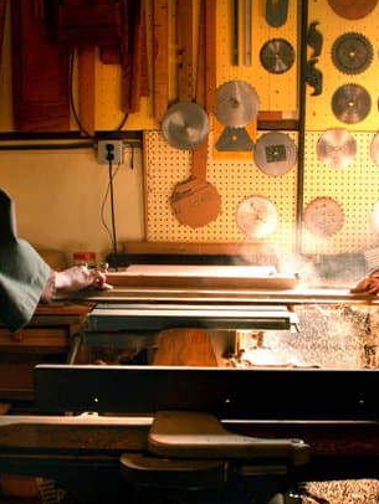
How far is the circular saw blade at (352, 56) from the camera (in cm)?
314.3
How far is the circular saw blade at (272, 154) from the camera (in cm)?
321.7
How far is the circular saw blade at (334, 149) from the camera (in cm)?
321.3
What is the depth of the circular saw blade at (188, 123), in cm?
317.8
